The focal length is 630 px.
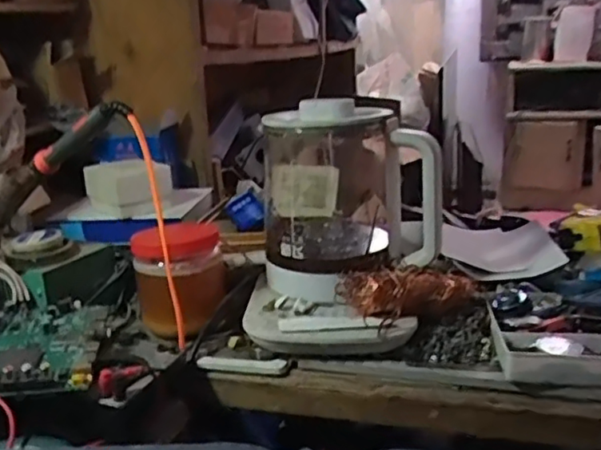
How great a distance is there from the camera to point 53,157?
63.6 cm

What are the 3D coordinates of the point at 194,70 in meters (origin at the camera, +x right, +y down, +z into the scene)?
(-0.184, -0.269, 1.091)

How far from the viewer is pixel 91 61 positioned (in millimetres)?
1120

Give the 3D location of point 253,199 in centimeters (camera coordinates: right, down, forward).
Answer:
(-6.4, -3.5, 85.6)

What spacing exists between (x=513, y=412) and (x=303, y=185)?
1.262 feet

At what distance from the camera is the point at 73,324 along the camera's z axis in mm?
601

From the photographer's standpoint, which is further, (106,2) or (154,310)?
(106,2)

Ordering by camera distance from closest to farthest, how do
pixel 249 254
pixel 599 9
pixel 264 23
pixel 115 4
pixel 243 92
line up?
pixel 249 254 < pixel 115 4 < pixel 264 23 < pixel 243 92 < pixel 599 9

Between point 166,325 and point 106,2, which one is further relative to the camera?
point 106,2

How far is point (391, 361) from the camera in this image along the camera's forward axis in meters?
0.577

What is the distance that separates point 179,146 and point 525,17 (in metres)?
2.080

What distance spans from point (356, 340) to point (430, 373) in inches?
2.80

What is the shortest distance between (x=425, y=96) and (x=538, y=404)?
5.534 feet

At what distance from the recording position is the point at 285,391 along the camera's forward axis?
580mm

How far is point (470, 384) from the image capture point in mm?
549

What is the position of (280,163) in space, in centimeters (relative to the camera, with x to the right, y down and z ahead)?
(-2.6, -7.6, 78.8)

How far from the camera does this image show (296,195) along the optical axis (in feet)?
2.674

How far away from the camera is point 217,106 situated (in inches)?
73.51

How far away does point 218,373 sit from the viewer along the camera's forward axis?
1.963ft

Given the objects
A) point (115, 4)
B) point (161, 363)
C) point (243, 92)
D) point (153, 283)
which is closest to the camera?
point (161, 363)

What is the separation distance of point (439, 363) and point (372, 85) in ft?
5.848

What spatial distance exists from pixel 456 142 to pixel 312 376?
2104 mm

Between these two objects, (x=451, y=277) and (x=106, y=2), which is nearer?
(x=451, y=277)
